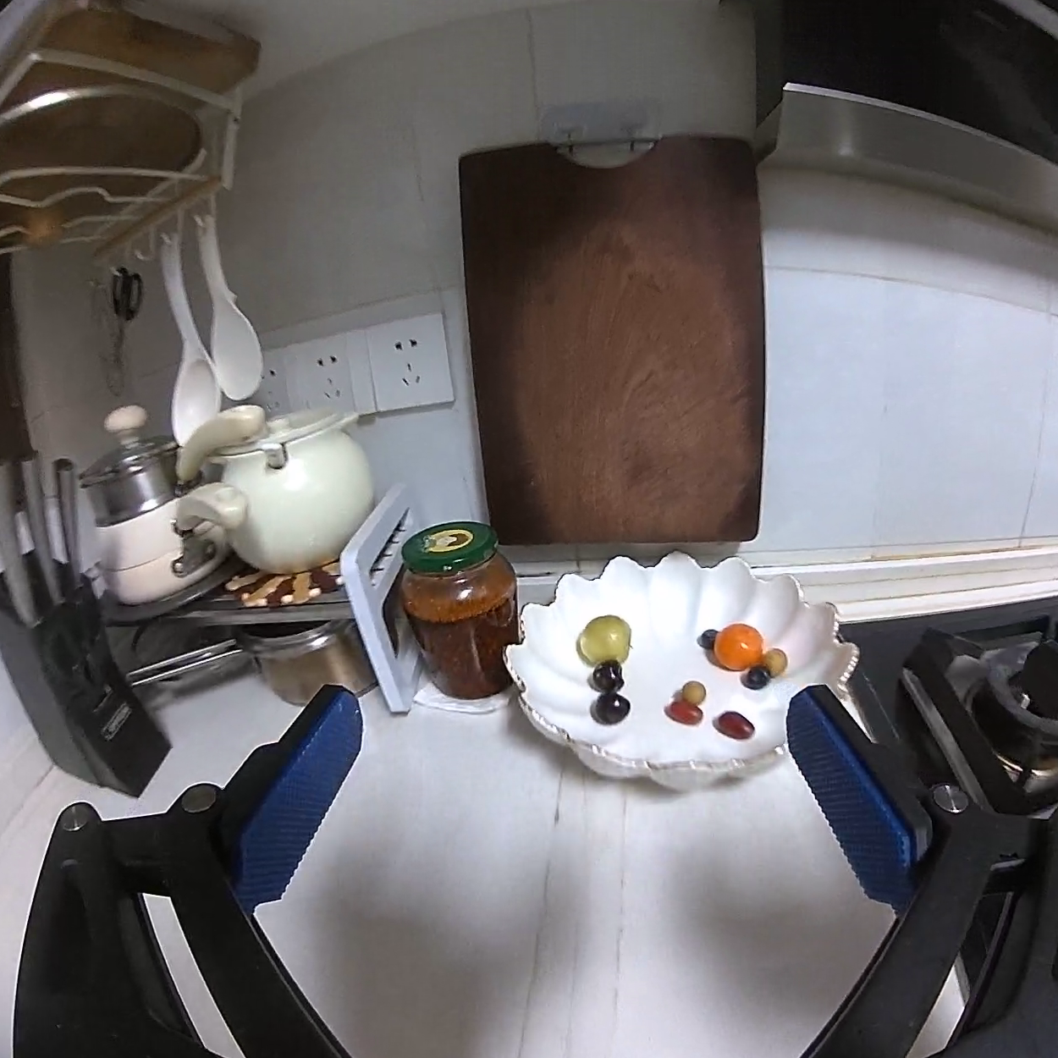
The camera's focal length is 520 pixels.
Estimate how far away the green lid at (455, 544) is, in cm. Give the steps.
Physical span ≈ 7.9 cm
Endpoints: (404, 562), (494, 532)
Span in the image = √((494 - 404)² + (562 - 532)²) = 95 px
Distance from the camera = focal length · physical span / span in the image = 520 · 7.9 / 95 = 43.2 cm
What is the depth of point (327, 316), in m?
0.460
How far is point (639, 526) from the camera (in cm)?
50.0
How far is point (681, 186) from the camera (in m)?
0.366
